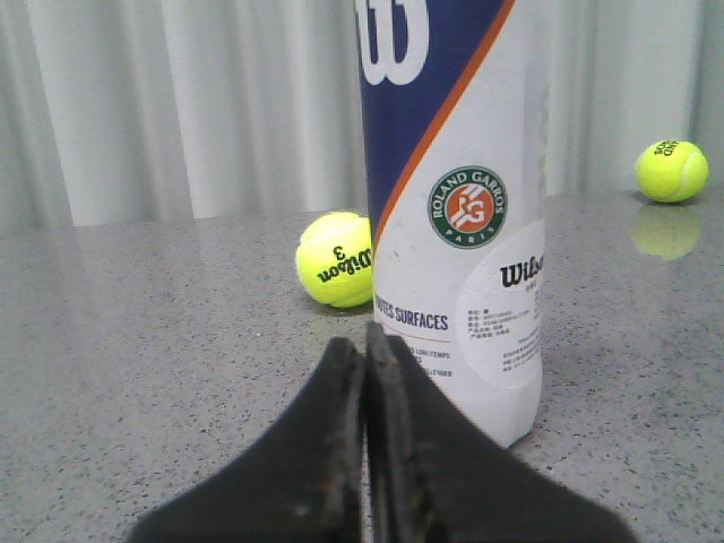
What depth does the camera see the spot at pixel (437, 388) at?
94 millimeters
Estimate the distance between the camera and the spot at pixel (695, 354).
309 millimeters
How far is it from the spot at pixel (695, 354) over to the spot at pixel (192, 523)?
325 millimeters
What's the range from the camera to the spot at pixel (338, 79)?
637 millimeters
Camera-to-spot at pixel (109, 447) range?
269 millimeters
Need the camera-distance difference: the spot at pixel (416, 239) minus the spot at pixel (192, 523).
150 millimeters
